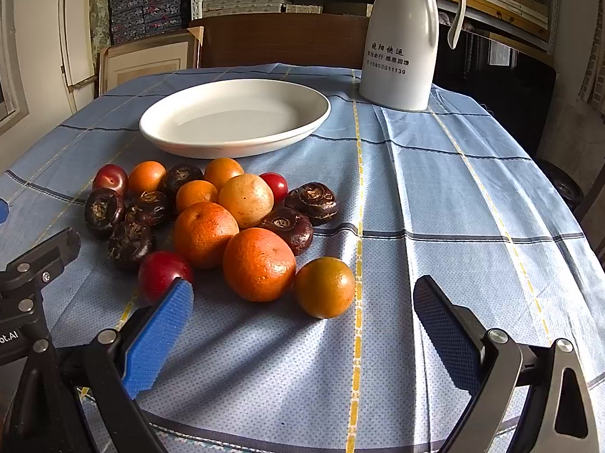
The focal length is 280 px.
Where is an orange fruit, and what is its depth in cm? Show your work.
Position in the image: (258, 263)
Edges: (231, 238), (284, 291)
Size in the image = √((284 − 231)² + (291 − 238)²) = 75 px
Actual size ≈ 4.3 cm
Depth = focal length × actual size ÷ size in the image = 280 × 4.3 ÷ 75 = 16.1 cm
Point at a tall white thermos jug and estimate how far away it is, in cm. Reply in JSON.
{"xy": [402, 33], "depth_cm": 37.8}
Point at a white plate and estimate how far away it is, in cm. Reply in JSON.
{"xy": [234, 118], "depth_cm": 37.7}
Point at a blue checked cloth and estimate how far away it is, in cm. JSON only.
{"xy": [251, 393], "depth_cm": 11.8}
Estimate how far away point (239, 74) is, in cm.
59.1
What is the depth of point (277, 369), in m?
0.130
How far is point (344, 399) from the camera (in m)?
0.118
